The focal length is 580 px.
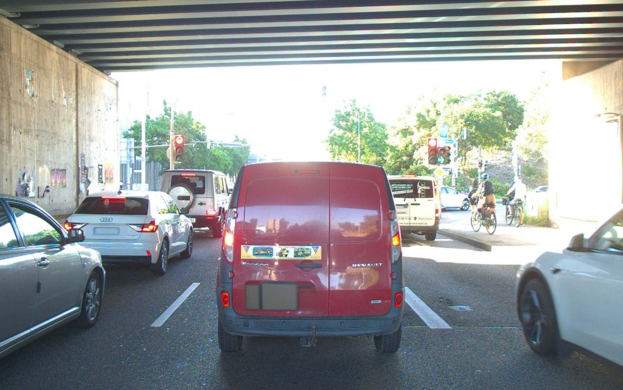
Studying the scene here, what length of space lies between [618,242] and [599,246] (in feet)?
0.97

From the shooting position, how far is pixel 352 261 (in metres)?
5.08

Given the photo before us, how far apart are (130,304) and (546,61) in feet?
50.3

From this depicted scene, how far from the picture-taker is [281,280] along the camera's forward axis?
5.05m

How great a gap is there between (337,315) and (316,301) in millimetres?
214

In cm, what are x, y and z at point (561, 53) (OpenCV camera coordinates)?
(740, -399, 1716)

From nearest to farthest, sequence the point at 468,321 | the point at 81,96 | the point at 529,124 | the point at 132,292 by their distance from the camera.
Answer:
the point at 468,321 < the point at 132,292 < the point at 81,96 < the point at 529,124

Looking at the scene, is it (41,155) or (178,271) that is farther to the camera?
(41,155)

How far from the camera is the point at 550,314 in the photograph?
552 centimetres

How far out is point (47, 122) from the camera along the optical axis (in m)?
14.4

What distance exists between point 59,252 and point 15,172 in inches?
332

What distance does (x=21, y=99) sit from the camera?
42.7 feet

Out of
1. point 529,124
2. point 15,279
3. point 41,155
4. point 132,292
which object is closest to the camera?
point 15,279

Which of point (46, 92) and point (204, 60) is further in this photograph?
point (204, 60)

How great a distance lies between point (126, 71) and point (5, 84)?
24.7 feet

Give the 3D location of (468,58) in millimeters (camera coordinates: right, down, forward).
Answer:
(4980, -4094, 18358)

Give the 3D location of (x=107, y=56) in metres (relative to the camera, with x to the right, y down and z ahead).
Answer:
(-6.19, -3.99, 17.58)

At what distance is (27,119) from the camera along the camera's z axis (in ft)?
43.5

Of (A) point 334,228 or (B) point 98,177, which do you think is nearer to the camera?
(A) point 334,228

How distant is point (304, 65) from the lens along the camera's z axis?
61.8 feet

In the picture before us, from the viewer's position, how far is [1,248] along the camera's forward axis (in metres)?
4.60

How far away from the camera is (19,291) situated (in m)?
4.54

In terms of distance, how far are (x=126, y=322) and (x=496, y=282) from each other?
239 inches
